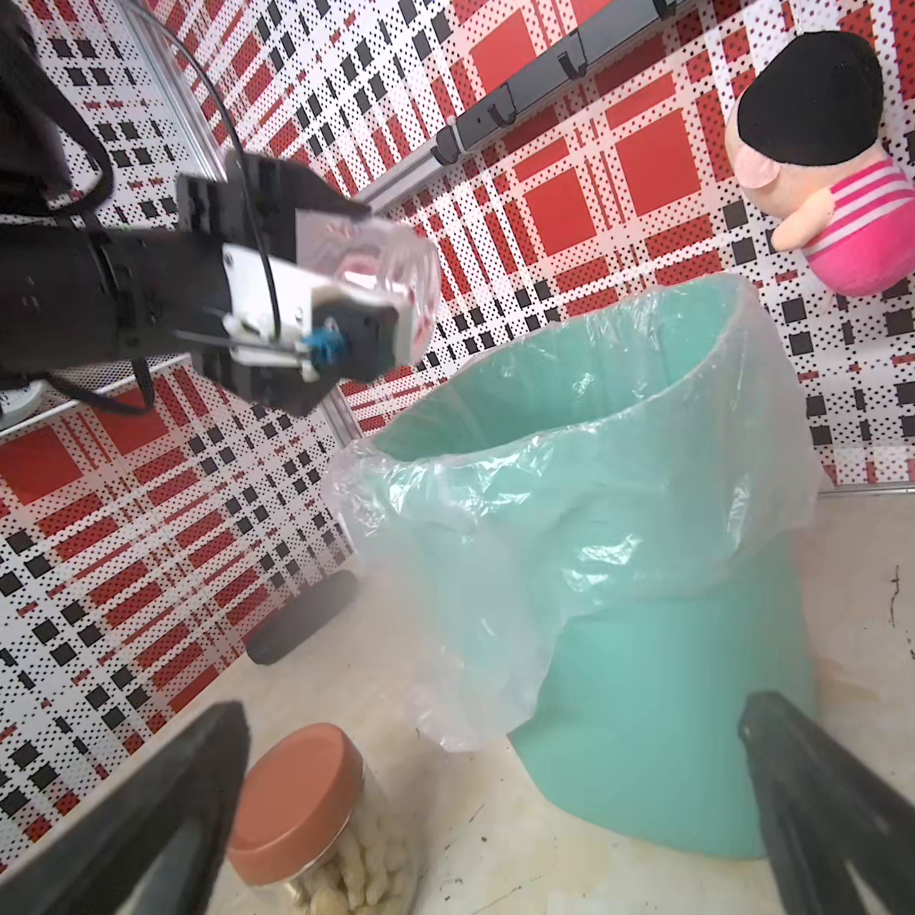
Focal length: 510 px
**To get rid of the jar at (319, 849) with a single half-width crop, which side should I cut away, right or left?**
left

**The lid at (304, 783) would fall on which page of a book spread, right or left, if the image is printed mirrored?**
right

